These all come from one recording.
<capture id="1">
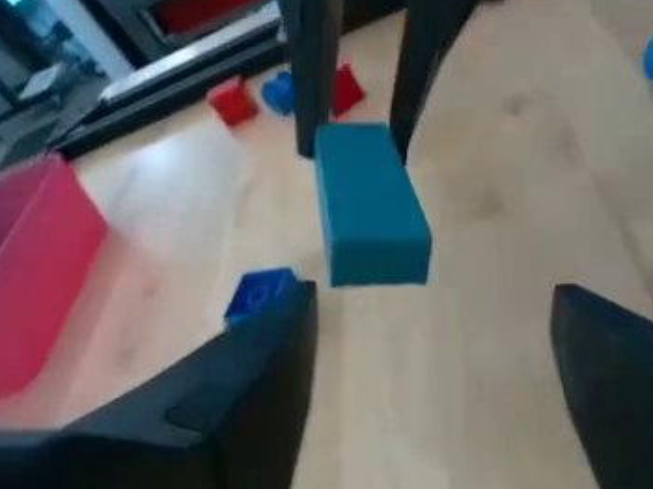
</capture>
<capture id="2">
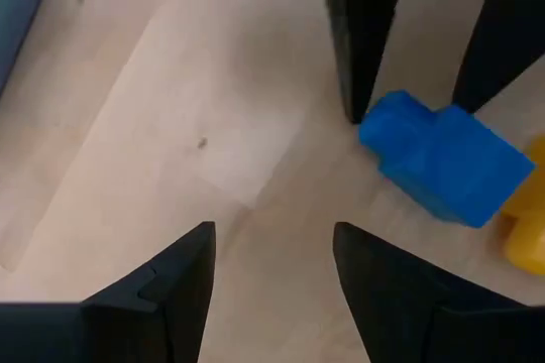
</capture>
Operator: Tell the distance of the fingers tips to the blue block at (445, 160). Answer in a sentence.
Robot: Distance from the claw tips to the blue block at (445, 160) is estimated at 7.2 centimetres.
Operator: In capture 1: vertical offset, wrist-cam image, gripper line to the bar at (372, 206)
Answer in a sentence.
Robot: In the end effector frame, the vertical misalignment between the approach axis and the bar at (372, 206) is 0.5 centimetres up.
